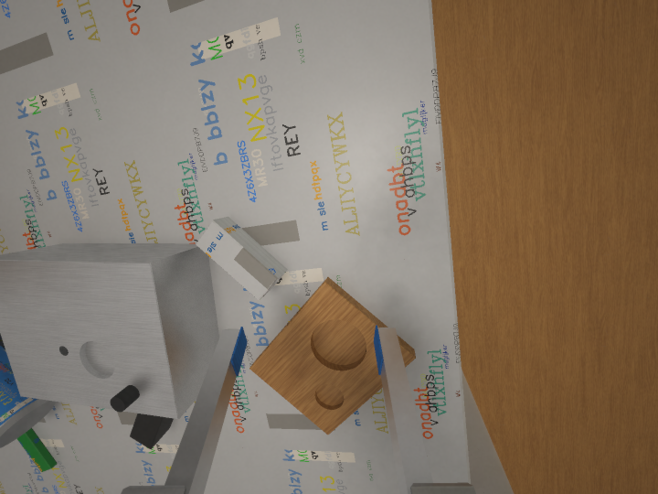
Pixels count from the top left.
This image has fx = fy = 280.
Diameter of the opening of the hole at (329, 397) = 2 centimetres
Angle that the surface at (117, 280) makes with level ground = 0 deg
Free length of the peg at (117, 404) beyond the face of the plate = 1 centimetre
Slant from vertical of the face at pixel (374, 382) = 90 deg
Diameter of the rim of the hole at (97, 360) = 3 centimetres
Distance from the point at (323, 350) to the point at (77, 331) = 16 centimetres
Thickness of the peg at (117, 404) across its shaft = 1 centimetre
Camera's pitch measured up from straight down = 17 deg
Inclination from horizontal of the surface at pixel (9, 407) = 68 deg
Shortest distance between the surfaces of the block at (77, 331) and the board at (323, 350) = 3 centimetres
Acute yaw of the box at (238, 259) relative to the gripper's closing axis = 41 deg
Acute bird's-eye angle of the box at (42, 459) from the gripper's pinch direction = 62 deg
